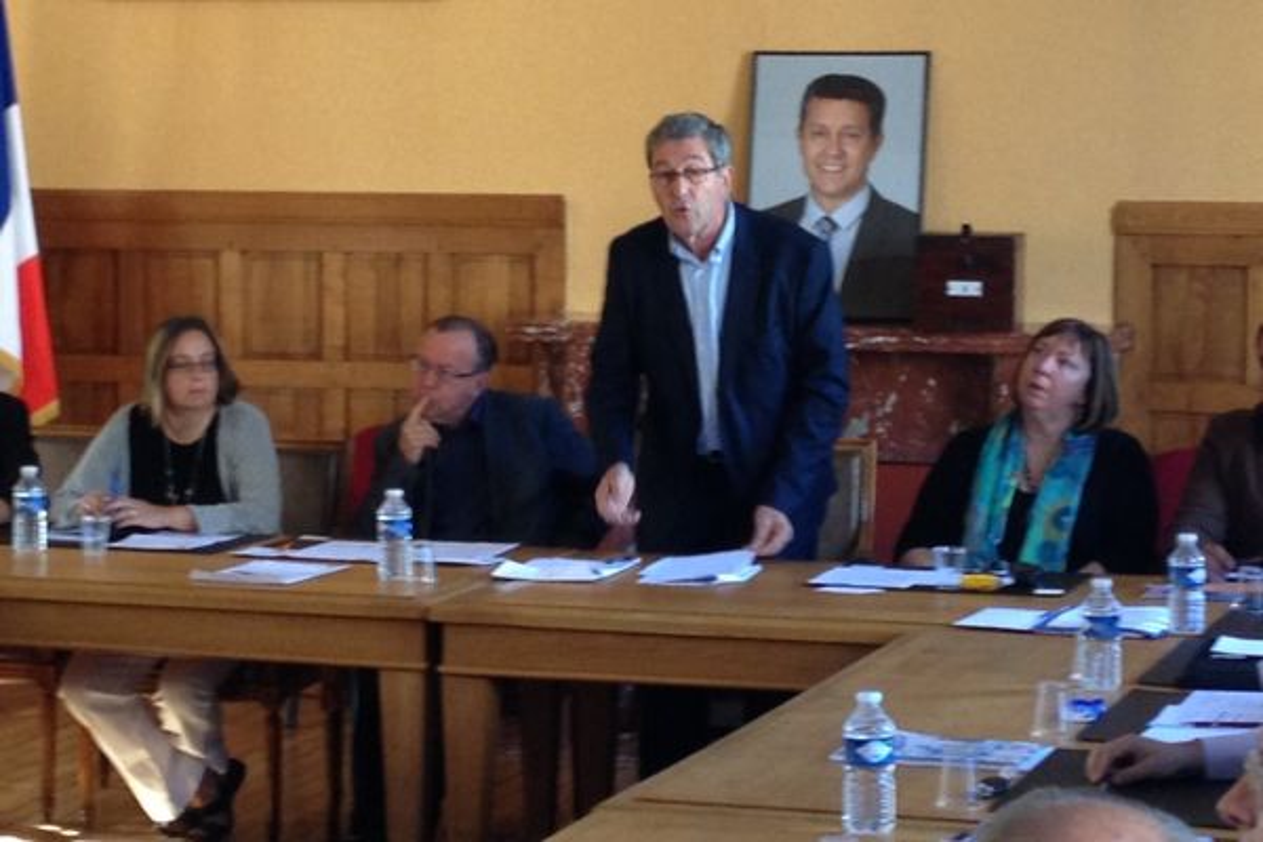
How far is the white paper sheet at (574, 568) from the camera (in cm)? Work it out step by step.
Opposite edges: (492, 570), (633, 569)
Real span: about 28.1 cm
Span in pixels = sqrt((633 - 492)^2 + (570 - 569)^2) = 141 px
Focal length: about 2350 px
Depth = focal length * real span / span in pixels = 2350 * 28.1 / 141 = 468.3 cm
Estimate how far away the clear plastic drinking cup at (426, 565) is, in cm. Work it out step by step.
Opposite edges: (423, 541), (427, 584)
Real span: about 8.5 cm
Span in pixels = sqrt((427 - 423)^2 + (584 - 541)^2) = 43 px
Depth = focal length * real span / span in pixels = 2350 * 8.5 / 43 = 464.5 cm
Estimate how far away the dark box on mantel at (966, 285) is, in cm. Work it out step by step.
Opposite edges: (913, 278), (1019, 278)
Real span: about 29.6 cm
Span in pixels = 1019 - 913 = 106 px
Depth = focal length * real span / span in pixels = 2350 * 29.6 / 106 = 656.2 cm
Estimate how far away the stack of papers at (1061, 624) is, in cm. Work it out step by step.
Opposite edges: (952, 623), (1171, 621)
Real span: about 38.3 cm
Span in pixels = sqrt((1171 - 952)^2 + (623 - 621)^2) = 219 px
Depth = focal length * real span / span in pixels = 2350 * 38.3 / 219 = 411.0 cm
